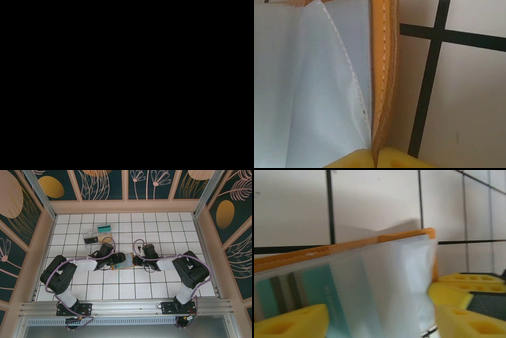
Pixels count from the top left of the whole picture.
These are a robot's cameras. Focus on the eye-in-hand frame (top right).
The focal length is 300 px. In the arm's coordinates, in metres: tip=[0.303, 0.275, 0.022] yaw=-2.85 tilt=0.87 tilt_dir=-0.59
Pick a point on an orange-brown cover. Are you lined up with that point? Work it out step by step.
Orange-brown cover: at (384, 46)
Spot straight below the gripper: (395, 161)
Offset right in the picture ≈ 0.004 m
Offset up in the picture ≈ 0.038 m
Picture right, in the arm's axes = (cos(yaw), sin(yaw)) = (cos(-2.85), sin(-2.85)) = (-0.958, -0.287)
Picture up, in the arm's axes = (-sin(yaw), cos(yaw)) = (0.287, -0.958)
Move = offset right * picture right + offset up * picture up = 0.004 * (-0.958, -0.287) + 0.038 * (0.287, -0.958) = (0.007, -0.038) m
Target = tip + move = (0.303, 0.275) + (0.007, -0.038) = (0.310, 0.237) m
Distance to move = sqrt(0.007^2 + (-0.038)^2) = 0.039 m
Lined up (within 0.02 m)? 0.039 >= 0.02, so no
